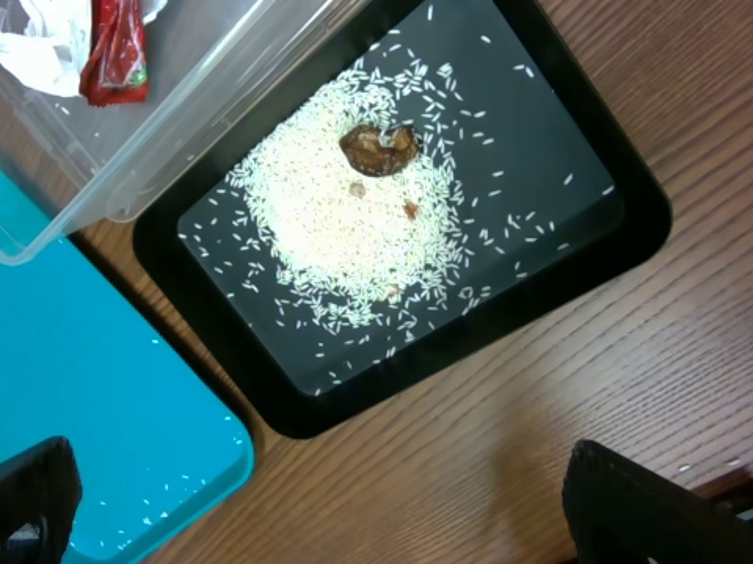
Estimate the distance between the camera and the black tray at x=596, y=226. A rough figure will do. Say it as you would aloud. Eleven inches
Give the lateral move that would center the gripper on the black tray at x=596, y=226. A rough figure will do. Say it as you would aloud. Six inches right
